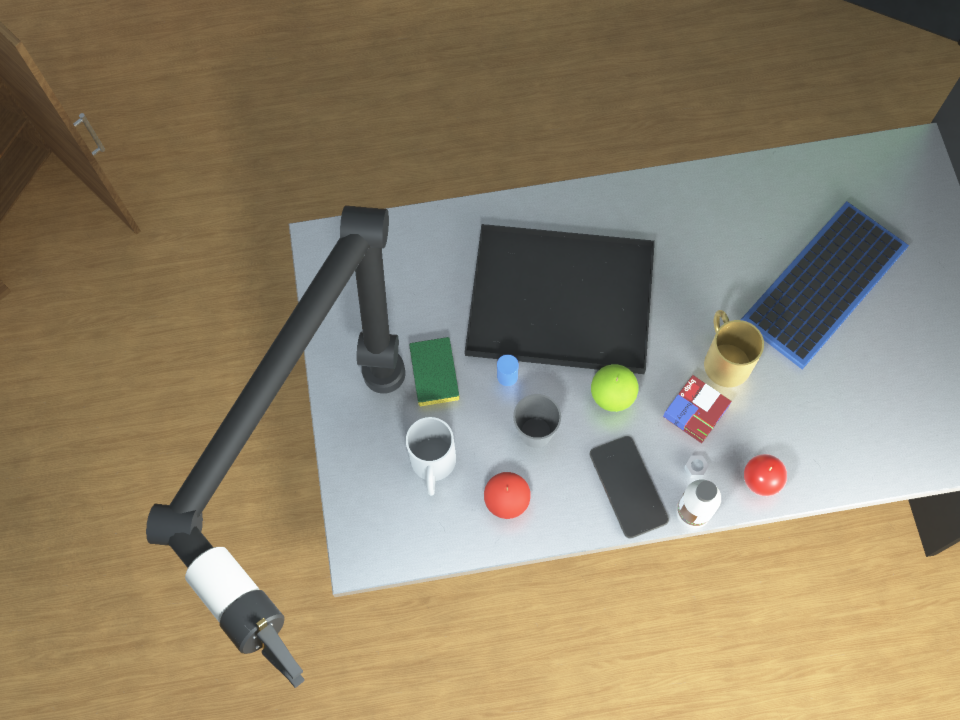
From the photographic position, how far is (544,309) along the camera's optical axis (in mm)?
1920

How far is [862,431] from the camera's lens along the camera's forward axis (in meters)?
1.834

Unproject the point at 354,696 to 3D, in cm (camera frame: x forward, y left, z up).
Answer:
(231.8, 25.6, -68.8)

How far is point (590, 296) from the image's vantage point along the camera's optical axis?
75.87 inches

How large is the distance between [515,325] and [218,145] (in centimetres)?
123.1

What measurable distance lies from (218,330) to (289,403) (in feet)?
0.824

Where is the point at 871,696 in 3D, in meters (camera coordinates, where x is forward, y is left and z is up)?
(2.299, -0.794, -0.682)

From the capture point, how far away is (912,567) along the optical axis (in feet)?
7.849

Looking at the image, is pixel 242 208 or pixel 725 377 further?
pixel 242 208

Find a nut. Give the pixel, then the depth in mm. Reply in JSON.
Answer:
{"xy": [696, 473], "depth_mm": 1796}

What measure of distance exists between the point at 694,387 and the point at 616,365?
0.134 m

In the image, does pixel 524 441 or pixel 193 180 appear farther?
pixel 193 180

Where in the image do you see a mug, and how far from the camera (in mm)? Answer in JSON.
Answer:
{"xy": [734, 348], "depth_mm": 1887}

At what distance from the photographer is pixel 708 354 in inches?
72.49

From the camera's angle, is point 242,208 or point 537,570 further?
point 242,208

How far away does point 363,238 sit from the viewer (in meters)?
1.534

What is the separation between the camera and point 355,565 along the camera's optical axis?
5.808ft

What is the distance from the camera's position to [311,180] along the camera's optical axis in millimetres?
2761

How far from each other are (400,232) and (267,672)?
0.984 metres
